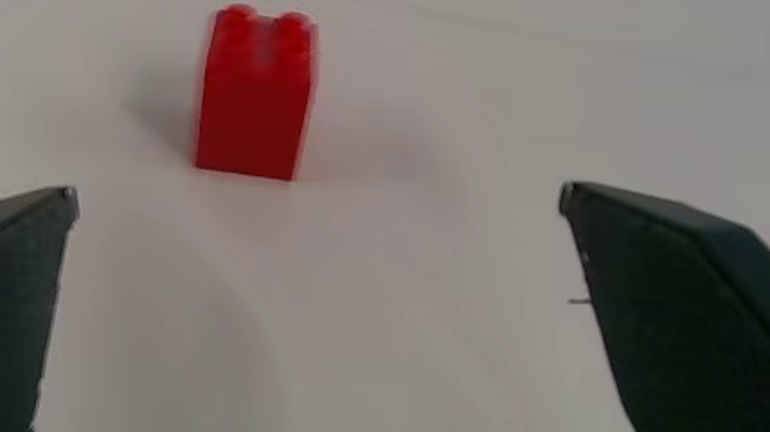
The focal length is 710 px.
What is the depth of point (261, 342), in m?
0.17
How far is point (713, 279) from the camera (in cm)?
7.0
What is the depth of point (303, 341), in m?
0.17
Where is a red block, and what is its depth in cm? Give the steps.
Location: (259, 60)
Edge pixels: (245, 172), (267, 19)
Span in the image = sqrt((267 - 245)^2 + (172 - 19)^2) = 155 px
Physical span: about 4.6 cm
Depth = focal length * physical span / span in the image = 710 * 4.6 / 155 = 21.1 cm
